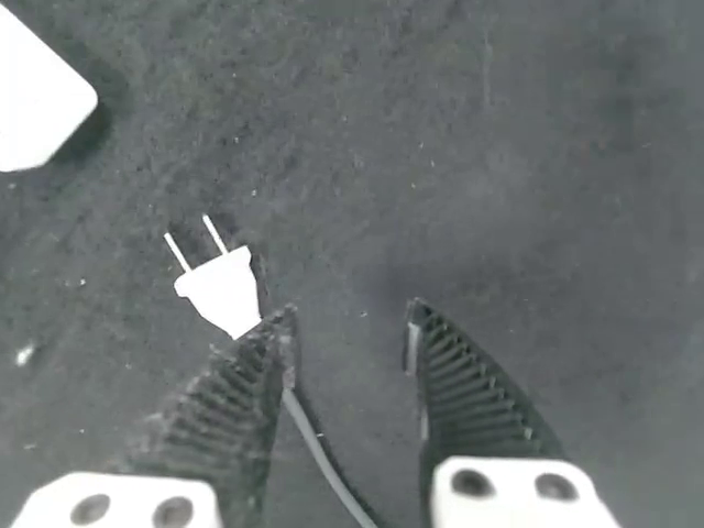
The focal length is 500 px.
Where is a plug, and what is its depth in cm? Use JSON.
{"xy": [221, 286], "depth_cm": 16.3}
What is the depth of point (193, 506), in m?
0.072
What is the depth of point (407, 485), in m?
0.195
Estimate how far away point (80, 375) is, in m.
0.163
